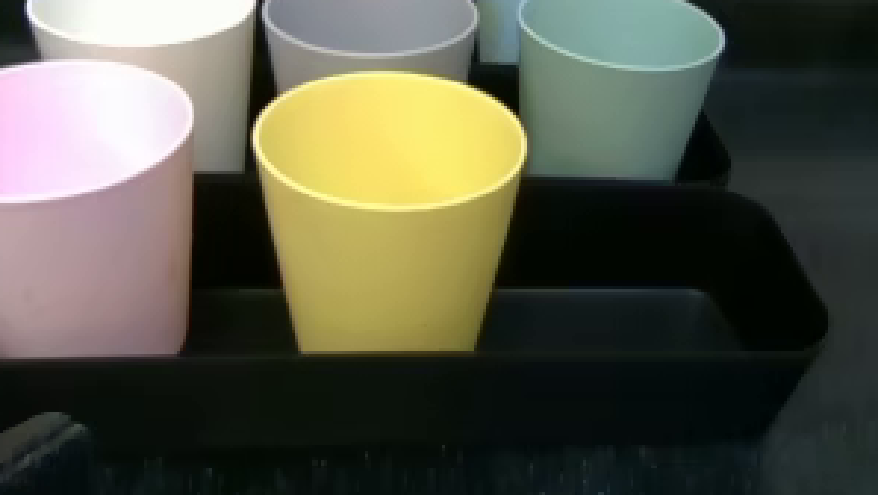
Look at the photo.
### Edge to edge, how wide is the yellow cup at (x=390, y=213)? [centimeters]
6.6 cm

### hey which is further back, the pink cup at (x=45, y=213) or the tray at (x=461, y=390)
the tray

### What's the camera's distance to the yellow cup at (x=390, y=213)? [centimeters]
24.1 cm

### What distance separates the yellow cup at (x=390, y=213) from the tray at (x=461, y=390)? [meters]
0.061 m

